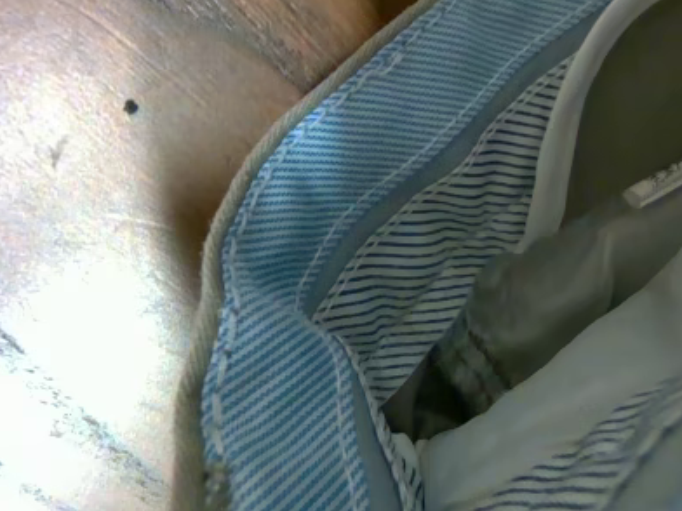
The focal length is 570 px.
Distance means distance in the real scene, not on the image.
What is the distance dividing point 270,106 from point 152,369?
0.047m

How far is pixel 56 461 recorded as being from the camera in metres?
0.102

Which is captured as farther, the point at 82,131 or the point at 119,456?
the point at 119,456

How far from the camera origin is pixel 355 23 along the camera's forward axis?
0.261ft

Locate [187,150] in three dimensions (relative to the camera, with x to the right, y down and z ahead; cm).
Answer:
(-2.1, -1.5, 8.4)

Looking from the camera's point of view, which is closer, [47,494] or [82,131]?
[82,131]

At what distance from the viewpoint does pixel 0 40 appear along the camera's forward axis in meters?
0.076

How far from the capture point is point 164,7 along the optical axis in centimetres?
7.6

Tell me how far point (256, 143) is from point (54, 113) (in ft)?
0.085

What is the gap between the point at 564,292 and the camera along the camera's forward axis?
0.276ft

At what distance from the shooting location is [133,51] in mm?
78

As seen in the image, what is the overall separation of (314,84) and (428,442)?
0.183ft

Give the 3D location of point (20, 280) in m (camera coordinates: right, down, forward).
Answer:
(-0.046, 0.004, 0.088)

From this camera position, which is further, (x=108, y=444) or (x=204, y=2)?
(x=108, y=444)

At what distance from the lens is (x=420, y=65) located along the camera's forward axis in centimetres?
7.9

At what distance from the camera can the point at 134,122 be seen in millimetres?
82

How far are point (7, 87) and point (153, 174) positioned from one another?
2.0 centimetres

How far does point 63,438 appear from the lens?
3.94 inches

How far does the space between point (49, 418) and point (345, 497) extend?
59 mm

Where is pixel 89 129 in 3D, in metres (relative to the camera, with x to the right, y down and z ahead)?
(-0.033, -0.017, 0.081)

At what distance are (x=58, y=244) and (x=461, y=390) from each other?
0.065 meters
